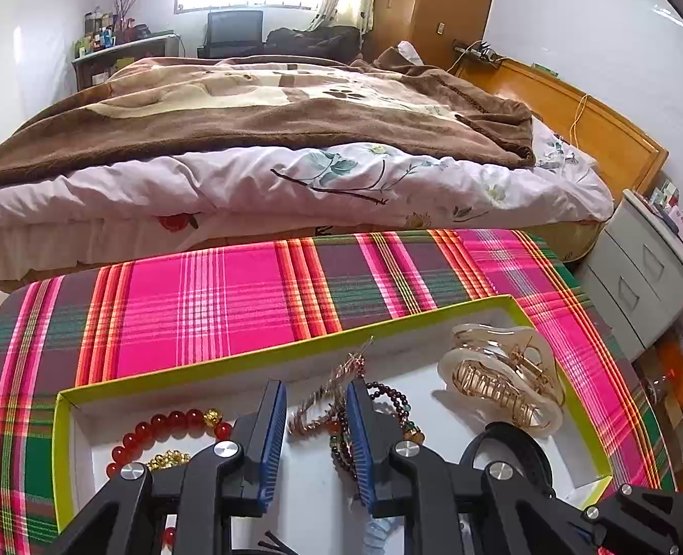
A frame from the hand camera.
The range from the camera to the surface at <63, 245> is 36.6 cm.
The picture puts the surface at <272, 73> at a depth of 95.5 cm.
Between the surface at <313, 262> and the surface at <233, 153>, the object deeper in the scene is the surface at <233, 153>.
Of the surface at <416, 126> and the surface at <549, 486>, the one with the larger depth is the surface at <416, 126>.
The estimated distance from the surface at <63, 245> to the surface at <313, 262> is 45.9 cm.
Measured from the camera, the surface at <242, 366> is 13.5 cm away.
